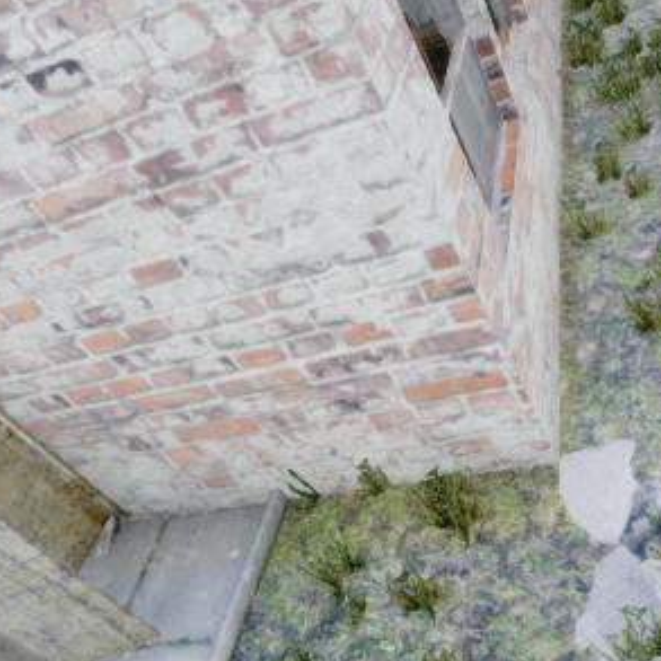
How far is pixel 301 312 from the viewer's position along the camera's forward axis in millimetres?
3957

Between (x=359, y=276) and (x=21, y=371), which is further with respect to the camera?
(x=21, y=371)

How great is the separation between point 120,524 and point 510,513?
326 centimetres

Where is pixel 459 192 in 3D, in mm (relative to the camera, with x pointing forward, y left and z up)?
(3637, -676, 712)

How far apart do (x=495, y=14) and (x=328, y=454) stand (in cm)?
467

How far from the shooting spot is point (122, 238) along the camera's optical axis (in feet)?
12.7

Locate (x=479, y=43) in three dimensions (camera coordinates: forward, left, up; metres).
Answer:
(5.11, -1.11, 2.10)

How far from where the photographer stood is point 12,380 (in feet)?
16.5

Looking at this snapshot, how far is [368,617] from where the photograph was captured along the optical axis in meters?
4.32

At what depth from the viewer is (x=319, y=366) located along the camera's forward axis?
4237 mm

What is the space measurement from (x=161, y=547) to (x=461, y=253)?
11.5 feet

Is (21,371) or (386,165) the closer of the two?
(386,165)

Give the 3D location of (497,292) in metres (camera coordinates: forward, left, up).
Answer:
(3.90, -0.94, 0.22)

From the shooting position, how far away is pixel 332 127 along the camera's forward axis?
311 centimetres

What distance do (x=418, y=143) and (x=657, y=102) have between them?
14.5ft

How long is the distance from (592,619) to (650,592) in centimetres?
33

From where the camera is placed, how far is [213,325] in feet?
13.8

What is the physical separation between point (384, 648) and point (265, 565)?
1156 mm

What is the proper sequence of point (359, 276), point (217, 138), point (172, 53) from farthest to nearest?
point (359, 276) > point (217, 138) > point (172, 53)

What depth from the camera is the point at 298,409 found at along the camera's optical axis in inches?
180

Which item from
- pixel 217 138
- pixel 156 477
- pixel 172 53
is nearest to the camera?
pixel 172 53

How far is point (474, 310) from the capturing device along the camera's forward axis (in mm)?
3645

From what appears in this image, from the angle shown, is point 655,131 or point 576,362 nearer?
point 576,362
